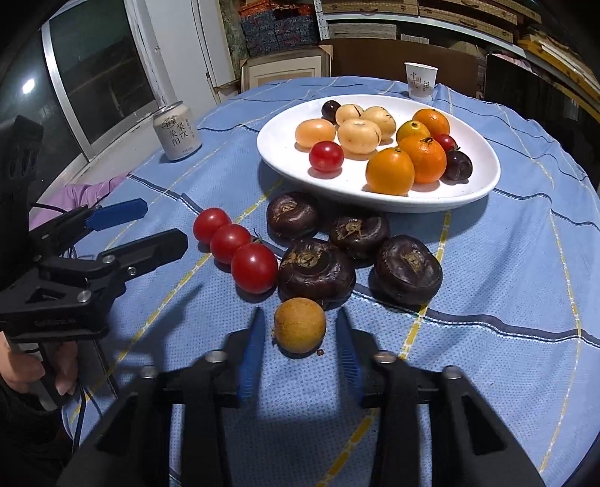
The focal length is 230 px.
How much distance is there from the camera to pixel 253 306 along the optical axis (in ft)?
0.47

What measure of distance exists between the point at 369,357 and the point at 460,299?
0.09m

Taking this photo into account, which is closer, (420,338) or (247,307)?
(420,338)

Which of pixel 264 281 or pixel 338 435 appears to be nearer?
pixel 338 435

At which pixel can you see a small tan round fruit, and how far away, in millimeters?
[299,325], 106 millimeters

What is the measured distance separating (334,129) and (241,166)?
11.5 cm

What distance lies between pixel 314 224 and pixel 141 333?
0.16 m

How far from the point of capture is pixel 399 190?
0.15 metres

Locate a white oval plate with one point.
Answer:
(484, 183)

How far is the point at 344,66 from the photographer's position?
3.175 ft

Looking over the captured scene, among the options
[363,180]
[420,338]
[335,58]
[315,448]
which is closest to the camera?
[315,448]

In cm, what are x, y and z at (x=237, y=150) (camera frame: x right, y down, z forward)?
(-8.6, -14.2, 28.0)

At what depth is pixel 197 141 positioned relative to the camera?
0.31 m

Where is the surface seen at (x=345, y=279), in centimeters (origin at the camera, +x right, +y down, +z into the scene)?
(2.4, 1.3, 12.4)

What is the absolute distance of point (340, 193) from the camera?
141mm

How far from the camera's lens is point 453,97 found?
0.37 meters

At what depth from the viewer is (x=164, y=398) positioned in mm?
61

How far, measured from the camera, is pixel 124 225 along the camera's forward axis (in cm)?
23.1

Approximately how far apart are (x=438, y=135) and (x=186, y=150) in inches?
13.68
